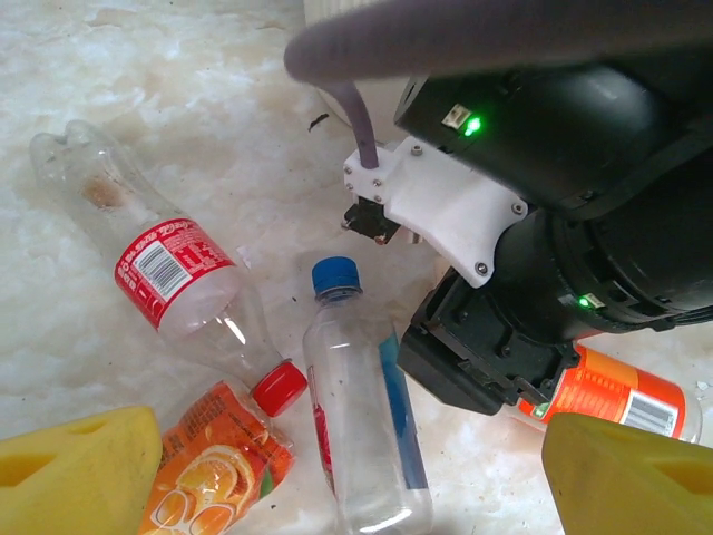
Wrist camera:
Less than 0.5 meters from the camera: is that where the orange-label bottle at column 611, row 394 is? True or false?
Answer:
True.
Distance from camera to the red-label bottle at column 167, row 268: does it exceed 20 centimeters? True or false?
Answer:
True.
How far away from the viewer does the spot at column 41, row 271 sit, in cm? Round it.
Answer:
31
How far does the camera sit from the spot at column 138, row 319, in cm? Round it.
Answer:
30
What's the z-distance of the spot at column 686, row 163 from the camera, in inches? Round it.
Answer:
4
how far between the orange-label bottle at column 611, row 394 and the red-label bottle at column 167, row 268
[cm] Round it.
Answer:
25
